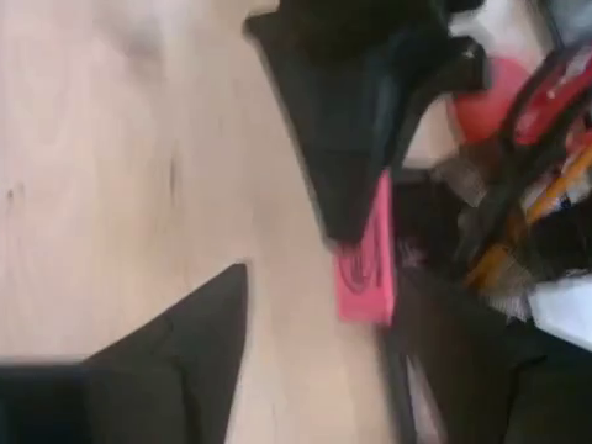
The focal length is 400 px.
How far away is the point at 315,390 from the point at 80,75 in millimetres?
245

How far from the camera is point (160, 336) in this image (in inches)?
2.57

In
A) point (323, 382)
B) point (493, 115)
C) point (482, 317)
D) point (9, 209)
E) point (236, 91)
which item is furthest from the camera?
point (493, 115)

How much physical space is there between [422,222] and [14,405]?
1.004 ft

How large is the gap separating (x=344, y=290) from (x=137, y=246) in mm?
142

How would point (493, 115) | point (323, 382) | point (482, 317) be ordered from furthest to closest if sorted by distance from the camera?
point (493, 115), point (323, 382), point (482, 317)

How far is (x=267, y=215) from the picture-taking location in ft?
0.897

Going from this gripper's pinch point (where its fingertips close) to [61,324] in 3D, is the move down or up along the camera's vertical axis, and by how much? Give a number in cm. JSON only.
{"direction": "down", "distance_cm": 3.5}

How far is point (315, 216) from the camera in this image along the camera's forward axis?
0.950ft

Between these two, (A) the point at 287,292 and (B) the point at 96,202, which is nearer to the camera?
(B) the point at 96,202

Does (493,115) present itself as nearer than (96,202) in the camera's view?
No

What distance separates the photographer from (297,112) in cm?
13.2

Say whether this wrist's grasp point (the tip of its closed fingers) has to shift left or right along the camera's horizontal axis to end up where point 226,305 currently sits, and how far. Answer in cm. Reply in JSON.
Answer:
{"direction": "left", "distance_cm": 2.2}

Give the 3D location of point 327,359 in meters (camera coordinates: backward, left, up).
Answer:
(-0.266, -0.021, -0.091)

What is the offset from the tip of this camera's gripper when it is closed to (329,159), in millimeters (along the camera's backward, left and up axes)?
(-22, -3, 39)

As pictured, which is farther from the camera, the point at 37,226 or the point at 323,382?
the point at 323,382

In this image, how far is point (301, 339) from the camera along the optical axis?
0.261 metres

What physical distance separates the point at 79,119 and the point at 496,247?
0.283m

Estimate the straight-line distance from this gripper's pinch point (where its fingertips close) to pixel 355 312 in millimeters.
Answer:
34

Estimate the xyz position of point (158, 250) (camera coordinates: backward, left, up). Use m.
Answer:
(-0.235, 0.081, -0.017)

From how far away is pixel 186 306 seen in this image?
77 mm

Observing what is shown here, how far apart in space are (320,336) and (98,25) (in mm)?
249

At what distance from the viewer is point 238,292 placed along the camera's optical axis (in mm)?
88

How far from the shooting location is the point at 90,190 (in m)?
0.227

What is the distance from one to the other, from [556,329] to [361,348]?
22.0 cm

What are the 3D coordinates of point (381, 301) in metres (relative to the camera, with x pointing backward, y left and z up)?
(-0.133, -0.028, -0.026)

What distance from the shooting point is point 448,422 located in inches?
3.25
